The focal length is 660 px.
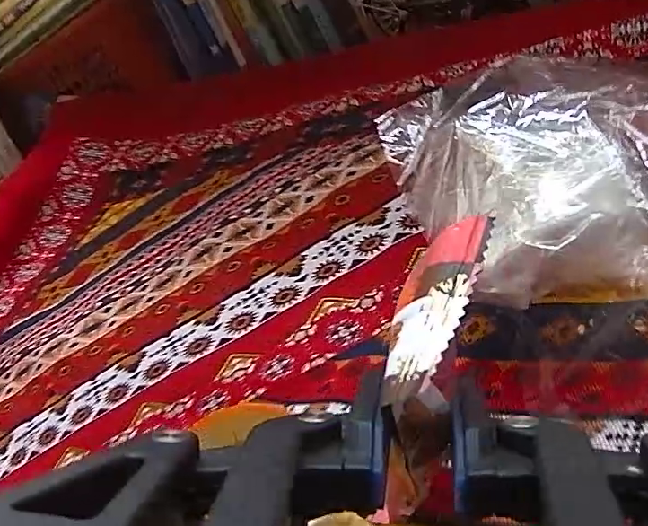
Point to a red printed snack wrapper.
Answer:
(439, 302)

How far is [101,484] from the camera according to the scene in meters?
0.08

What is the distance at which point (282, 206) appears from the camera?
0.38m

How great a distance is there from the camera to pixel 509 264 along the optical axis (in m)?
0.17

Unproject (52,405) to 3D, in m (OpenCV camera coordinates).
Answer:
(-0.149, 0.077, 0.339)

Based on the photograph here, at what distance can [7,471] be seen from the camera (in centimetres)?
31.9

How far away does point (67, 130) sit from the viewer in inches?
22.68

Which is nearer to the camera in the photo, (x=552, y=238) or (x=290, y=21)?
(x=552, y=238)

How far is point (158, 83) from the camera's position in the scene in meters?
0.55

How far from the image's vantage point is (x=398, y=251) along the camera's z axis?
29.0cm

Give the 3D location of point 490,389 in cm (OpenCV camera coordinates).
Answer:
(5.4, 4.2, 21.2)

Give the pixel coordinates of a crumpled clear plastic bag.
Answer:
(596, 186)

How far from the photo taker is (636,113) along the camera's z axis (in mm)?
185

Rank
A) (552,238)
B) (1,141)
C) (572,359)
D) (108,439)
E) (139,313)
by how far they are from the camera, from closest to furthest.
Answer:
1. (552,238)
2. (572,359)
3. (108,439)
4. (139,313)
5. (1,141)

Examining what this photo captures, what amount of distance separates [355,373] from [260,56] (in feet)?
1.16

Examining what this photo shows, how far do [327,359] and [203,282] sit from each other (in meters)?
0.12

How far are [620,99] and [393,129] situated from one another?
92mm

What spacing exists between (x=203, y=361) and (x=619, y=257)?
7.83 inches

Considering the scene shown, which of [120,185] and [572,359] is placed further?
[120,185]
